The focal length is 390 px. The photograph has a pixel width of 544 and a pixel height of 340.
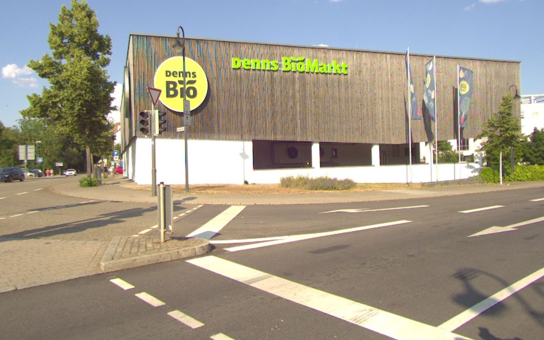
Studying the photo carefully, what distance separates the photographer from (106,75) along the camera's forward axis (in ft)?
63.5

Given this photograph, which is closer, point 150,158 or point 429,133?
point 150,158

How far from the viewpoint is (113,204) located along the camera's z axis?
1299 cm

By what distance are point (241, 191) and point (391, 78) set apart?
51.6 feet

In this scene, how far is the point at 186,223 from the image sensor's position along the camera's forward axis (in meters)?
9.12

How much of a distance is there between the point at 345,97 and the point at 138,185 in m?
14.0

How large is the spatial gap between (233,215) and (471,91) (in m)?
23.7

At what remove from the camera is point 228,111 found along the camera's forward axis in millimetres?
22906

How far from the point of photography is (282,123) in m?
24.3

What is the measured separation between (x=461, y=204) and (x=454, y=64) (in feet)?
61.0

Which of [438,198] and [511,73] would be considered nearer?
[438,198]

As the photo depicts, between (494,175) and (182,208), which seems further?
(494,175)

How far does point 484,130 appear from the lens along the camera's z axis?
30.5 m

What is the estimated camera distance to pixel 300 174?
24930 millimetres

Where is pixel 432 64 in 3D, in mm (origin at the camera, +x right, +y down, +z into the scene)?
(10227, -6502, 26110)

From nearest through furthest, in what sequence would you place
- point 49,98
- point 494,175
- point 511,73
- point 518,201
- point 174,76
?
1. point 518,201
2. point 49,98
3. point 174,76
4. point 494,175
5. point 511,73

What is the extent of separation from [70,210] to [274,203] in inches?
255

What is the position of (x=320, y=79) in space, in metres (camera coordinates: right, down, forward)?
(3.05, -5.54, 25.29)

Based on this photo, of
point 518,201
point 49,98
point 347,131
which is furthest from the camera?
point 347,131

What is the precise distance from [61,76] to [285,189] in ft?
40.9

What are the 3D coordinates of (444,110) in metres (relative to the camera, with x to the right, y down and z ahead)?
(12.15, -4.07, 29.07)

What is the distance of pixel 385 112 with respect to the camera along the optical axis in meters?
27.2

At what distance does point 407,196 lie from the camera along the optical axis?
16383mm
